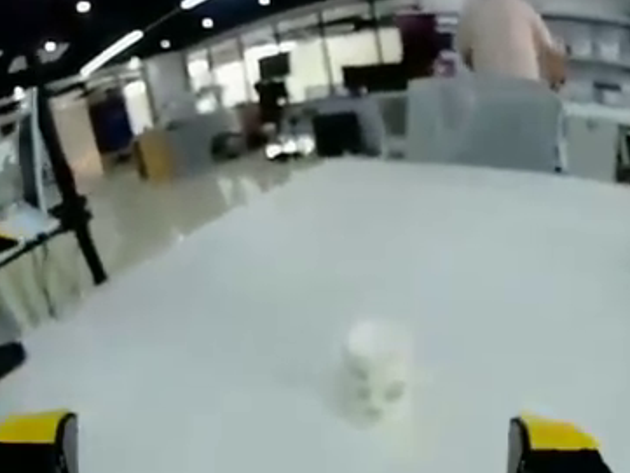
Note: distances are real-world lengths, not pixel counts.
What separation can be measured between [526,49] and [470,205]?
1.415 metres

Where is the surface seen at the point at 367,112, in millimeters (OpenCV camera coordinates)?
(630, -1467, 4195)

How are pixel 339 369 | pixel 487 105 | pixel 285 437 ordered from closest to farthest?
pixel 285 437 < pixel 339 369 < pixel 487 105

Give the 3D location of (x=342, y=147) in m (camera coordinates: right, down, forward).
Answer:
(0.351, -1.095, 4.469)

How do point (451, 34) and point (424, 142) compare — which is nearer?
point (424, 142)

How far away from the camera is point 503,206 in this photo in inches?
27.42

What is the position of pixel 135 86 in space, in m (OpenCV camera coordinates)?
(-2.856, -2.487, 5.153)

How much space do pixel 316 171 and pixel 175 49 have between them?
17.964 feet

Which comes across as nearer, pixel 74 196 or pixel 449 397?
pixel 449 397

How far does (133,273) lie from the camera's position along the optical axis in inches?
25.85

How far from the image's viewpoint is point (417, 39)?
101.33 inches

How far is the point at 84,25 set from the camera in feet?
12.483

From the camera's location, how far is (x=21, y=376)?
38.7cm

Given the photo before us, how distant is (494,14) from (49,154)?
2.004 metres

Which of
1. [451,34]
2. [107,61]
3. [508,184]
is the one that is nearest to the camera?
[508,184]

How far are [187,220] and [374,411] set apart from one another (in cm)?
346.6

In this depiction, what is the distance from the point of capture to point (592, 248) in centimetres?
49.5

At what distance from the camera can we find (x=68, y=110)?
4.864 meters

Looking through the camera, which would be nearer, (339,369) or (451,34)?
(339,369)

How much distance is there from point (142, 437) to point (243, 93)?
5.882m

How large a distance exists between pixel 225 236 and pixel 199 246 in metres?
0.061

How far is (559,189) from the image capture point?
2.480 ft

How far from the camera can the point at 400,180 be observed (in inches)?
37.26
